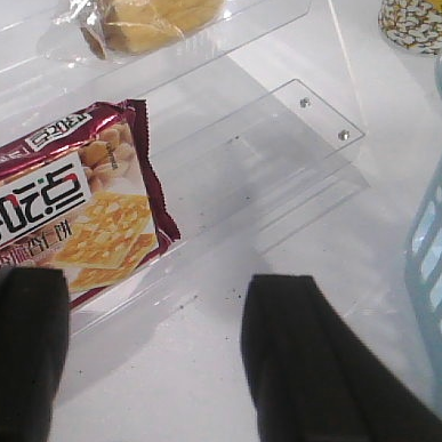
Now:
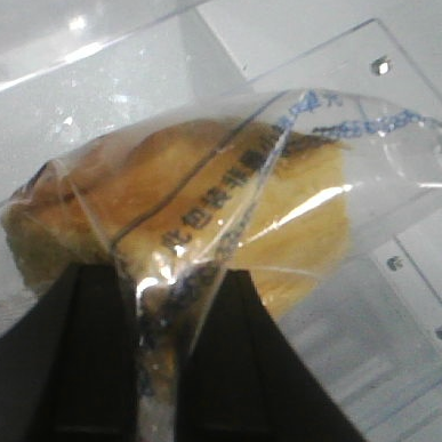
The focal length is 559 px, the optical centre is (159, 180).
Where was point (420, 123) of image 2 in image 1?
out of view
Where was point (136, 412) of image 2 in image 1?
on the gripper
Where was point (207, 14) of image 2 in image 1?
out of view
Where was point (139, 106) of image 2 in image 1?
hidden
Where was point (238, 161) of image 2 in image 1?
out of view
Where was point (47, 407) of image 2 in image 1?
on the gripper
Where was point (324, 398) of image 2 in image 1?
on the gripper
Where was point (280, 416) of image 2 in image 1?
on the gripper
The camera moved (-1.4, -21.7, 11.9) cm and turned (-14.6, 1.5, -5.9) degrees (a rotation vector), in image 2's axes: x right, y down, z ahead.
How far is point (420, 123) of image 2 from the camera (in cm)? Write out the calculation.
In image 1: out of view, so can't triangulate
Estimated depth ≈ 18.1 cm
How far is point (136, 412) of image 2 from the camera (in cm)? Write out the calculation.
In image 1: it moves with the camera, so can't triangulate
Estimated depth ≈ 7.9 cm
